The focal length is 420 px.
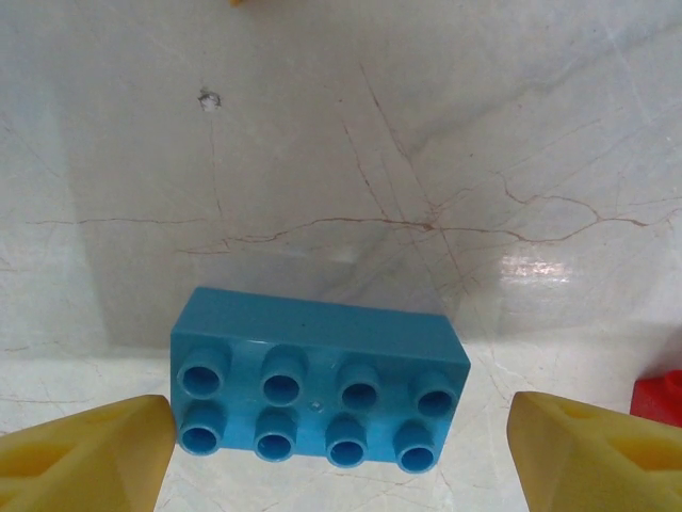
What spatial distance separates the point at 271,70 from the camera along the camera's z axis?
0.271 feet

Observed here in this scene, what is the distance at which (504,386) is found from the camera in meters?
0.117

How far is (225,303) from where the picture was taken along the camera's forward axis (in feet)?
0.317

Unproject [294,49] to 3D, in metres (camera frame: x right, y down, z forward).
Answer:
(-0.008, -0.041, 0.081)

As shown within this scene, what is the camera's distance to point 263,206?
94 millimetres

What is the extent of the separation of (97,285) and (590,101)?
11.9 cm

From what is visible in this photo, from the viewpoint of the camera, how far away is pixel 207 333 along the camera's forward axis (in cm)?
8.5

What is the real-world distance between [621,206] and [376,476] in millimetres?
102

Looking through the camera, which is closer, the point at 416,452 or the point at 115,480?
the point at 115,480

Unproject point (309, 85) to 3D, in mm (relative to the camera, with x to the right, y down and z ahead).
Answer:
(-5, -35, 84)

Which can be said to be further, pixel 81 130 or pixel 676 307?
pixel 676 307

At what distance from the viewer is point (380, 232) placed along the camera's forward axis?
0.097 meters

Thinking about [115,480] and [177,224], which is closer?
[115,480]

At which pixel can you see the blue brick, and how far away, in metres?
[320,389], 0.090 metres

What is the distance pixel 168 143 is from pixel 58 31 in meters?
0.027

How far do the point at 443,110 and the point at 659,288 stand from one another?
74 millimetres

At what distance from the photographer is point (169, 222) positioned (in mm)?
95

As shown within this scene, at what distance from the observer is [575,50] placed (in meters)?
0.083
